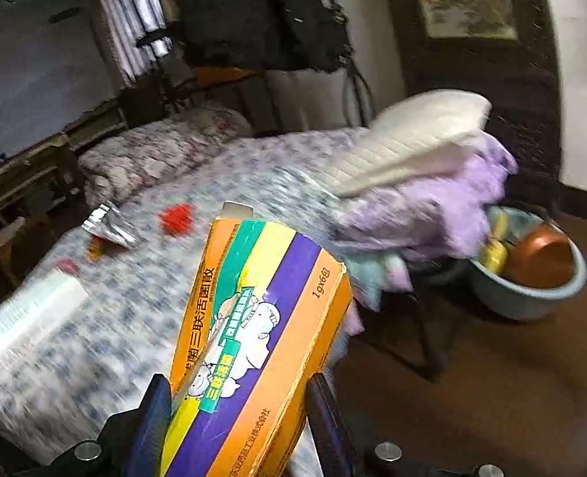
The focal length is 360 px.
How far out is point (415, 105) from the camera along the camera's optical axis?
885 mm

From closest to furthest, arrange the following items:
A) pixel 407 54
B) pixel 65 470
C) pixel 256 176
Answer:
1. pixel 65 470
2. pixel 256 176
3. pixel 407 54

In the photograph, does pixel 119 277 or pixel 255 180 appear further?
pixel 255 180

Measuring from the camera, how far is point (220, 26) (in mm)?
1044

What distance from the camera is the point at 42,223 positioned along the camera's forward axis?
1.46 metres

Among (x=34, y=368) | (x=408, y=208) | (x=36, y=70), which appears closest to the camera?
(x=34, y=368)

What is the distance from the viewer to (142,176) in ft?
4.64

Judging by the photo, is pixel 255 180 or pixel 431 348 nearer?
pixel 255 180

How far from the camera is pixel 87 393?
0.26m

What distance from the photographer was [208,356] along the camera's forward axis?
109mm

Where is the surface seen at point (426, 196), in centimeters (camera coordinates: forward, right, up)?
(54.8, 21.3, 7.1)

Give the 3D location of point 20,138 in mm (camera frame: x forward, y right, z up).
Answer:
(2591, -2485, 1073)

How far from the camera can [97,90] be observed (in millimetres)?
3064

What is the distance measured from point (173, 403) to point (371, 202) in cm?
57.5

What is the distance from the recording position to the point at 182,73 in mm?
2235

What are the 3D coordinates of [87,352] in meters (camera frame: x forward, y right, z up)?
(0.310, -0.208, -0.113)

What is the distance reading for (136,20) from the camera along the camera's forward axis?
271.2 centimetres

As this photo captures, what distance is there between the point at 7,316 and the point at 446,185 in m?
0.63

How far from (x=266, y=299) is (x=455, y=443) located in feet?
2.32

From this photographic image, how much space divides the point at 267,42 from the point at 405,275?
101.6 centimetres

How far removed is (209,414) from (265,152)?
145.1cm

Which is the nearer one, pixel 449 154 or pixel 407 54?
pixel 449 154

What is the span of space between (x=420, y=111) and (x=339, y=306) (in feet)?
2.59
